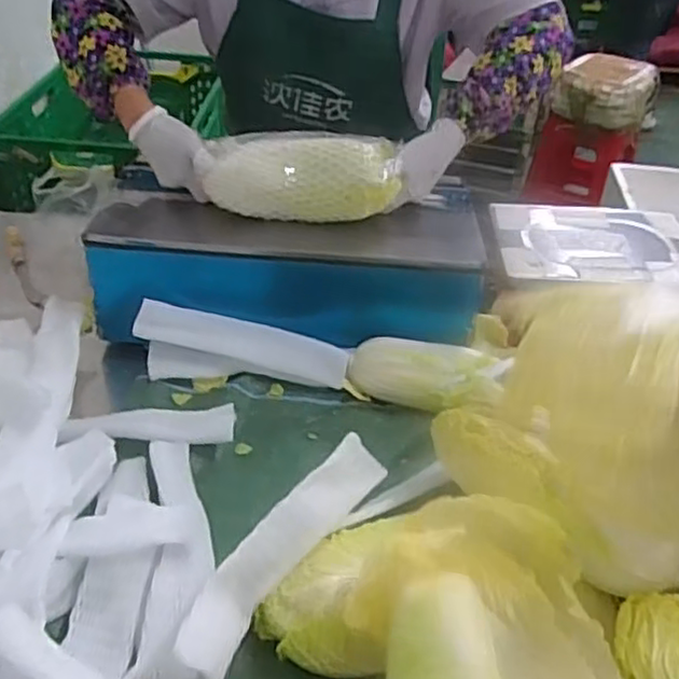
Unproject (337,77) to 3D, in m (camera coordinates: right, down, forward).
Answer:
(-0.002, -0.393, 1.080)

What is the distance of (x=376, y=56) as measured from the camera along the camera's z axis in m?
1.060

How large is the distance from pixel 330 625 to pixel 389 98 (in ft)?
2.593

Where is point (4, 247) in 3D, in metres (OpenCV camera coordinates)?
(-0.499, -0.137, 1.075)

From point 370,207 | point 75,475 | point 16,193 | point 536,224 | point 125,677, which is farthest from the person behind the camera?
point 16,193

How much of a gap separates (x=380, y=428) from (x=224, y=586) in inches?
12.01

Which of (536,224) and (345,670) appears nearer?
(345,670)

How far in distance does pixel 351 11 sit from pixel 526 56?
0.262 metres

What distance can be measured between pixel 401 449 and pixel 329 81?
581 millimetres

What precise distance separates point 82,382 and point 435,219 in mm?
508

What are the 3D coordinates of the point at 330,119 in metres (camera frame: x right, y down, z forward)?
(-0.014, -0.341, 1.115)

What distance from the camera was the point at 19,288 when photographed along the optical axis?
101.8 cm

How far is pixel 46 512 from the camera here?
645 mm

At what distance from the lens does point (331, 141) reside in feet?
2.869

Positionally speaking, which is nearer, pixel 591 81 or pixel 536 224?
pixel 536 224

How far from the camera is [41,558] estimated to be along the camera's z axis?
0.636 metres

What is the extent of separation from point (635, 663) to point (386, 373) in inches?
16.10

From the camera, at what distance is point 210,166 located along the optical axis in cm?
86.4

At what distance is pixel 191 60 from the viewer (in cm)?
177.0

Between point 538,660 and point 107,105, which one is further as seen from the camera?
point 107,105

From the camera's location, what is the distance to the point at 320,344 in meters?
0.883

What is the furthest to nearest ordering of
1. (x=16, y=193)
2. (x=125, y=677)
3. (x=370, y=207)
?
(x=16, y=193) > (x=370, y=207) > (x=125, y=677)

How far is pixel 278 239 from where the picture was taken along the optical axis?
0.922 metres
